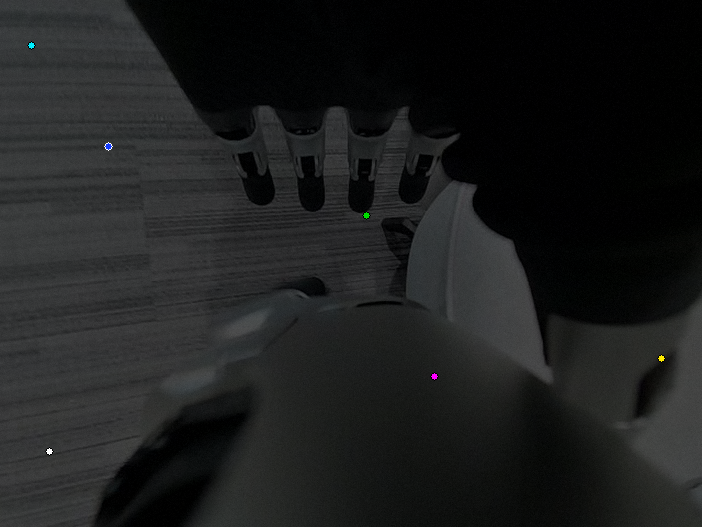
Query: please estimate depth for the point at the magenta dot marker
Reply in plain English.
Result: Approximately 163 mm.
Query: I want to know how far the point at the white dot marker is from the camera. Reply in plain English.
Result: It's roughly 537 mm from the lens.
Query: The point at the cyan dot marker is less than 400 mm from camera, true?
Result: no
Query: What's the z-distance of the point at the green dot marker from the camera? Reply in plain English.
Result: Estimated at 721 mm.
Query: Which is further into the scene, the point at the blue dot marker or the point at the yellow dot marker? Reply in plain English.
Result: The farther one is the point at the blue dot marker.
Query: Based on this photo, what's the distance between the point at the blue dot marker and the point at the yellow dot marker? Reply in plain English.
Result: roughly 781 mm
